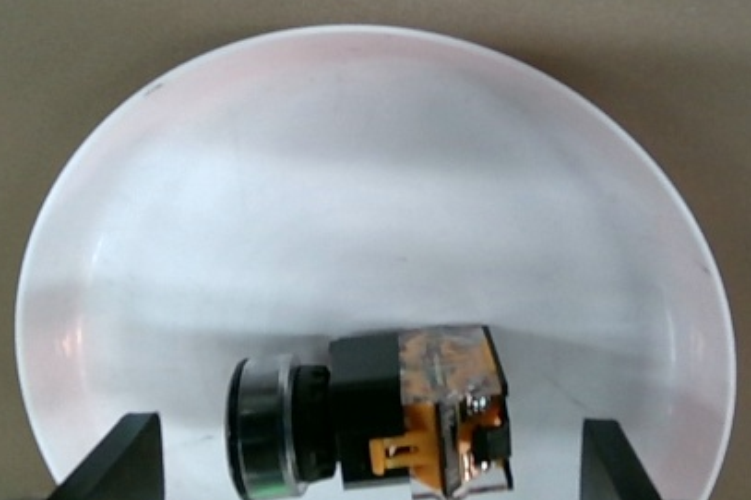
What side-to-side motion aligns the claw with the switch at (x=366, y=430)? I need it in inches.
0.1 inches left
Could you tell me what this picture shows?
A black and orange electrical component with a round, clear-and-black end lies near the lower edge of a white round dish, with dark gripper fingers on either side.
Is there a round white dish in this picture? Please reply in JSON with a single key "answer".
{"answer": "yes"}
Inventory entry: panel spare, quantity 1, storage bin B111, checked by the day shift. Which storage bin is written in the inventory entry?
Bin B111
